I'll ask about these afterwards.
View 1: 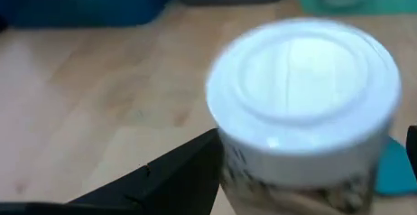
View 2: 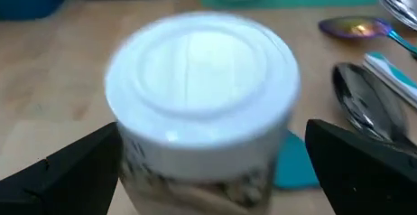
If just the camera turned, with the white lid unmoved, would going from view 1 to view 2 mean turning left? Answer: no
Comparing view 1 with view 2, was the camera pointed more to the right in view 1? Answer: no
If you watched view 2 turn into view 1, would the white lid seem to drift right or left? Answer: right
